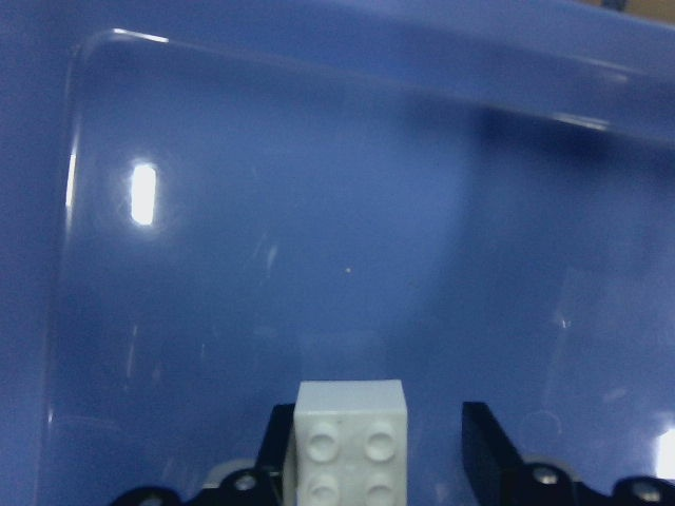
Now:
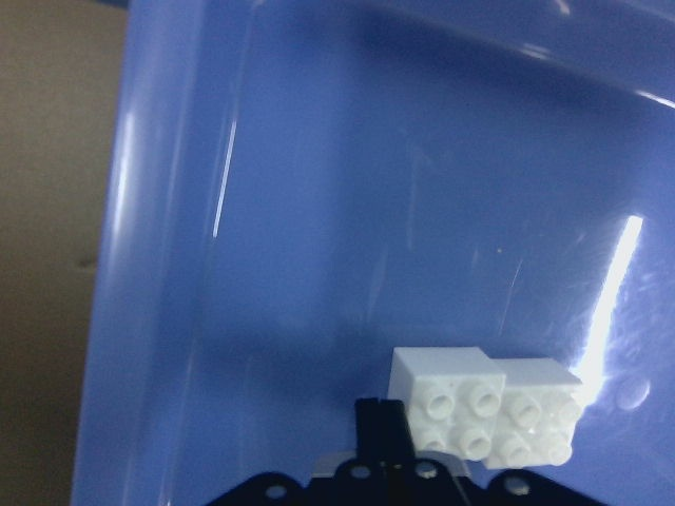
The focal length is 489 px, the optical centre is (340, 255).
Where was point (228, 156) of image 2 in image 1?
[64, 182]
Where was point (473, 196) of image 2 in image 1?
[313, 215]
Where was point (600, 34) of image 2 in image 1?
[396, 47]
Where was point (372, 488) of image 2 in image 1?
on the gripper
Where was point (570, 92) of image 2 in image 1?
[405, 109]
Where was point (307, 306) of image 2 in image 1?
[153, 324]
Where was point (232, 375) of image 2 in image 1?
[85, 390]
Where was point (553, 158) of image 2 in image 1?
[397, 176]
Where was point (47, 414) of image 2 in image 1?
out of view
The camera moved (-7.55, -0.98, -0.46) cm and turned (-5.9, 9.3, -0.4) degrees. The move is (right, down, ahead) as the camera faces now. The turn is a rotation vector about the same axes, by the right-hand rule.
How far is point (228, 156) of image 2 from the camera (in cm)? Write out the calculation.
Match in image 1: (64, 182)
Lens distortion: small
Corrected for the turn = (64, 182) rotated by (5.9, -9.3, 0.4) degrees = (-60, 115)
Parallax in x = -60 − 228 = -288 px
Pixels from centre = -60 − 340 = -400 px
Depth = (focal length × move right − pixels from centre × move ahead) / parallax = (489 × (-7.55) − (-400) × (-0.46)) / (-288) = (-3691.95 − 184) / (-288) = -3875.95 / (-288) = 13.5 cm
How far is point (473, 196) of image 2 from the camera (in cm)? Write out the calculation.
Match in image 1: (313, 215)
Lens distortion: small
Corrected for the turn = (313, 215) rotated by (5.9, -9.3, 0.4) degrees = (231, 162)
Parallax in x = 231 − 473 = -242 px
Pixels from centre = 231 − 340 = -109 px
Depth = (focal length × move right − pixels from centre × move ahead) / parallax = (489 × (-7.55) − (-109) × (-0.46)) / (-242) = (-3691.95 − 50.14) / (-242) = -3742.09 / (-242) = 15.5 cm
